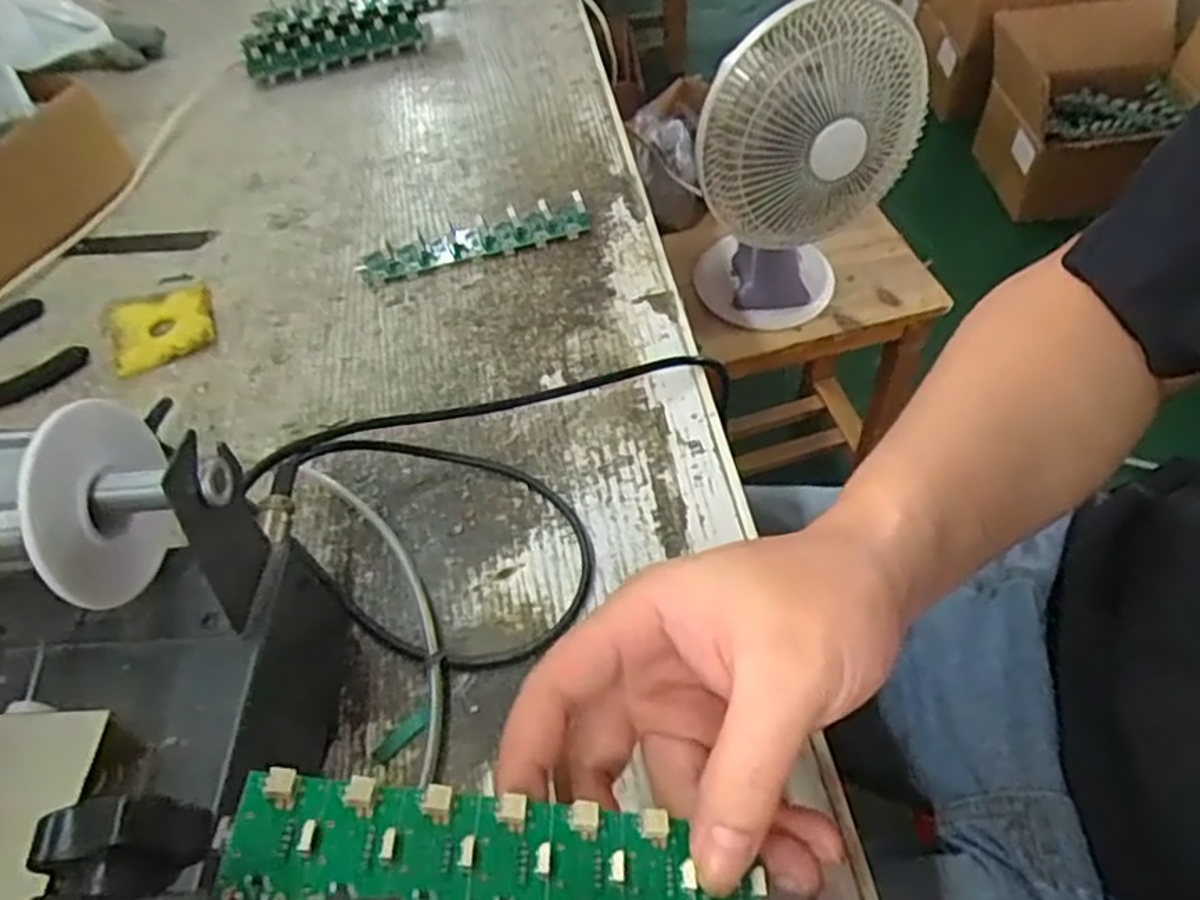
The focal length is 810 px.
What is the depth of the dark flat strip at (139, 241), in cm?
52.8
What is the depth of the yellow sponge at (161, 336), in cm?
47.5
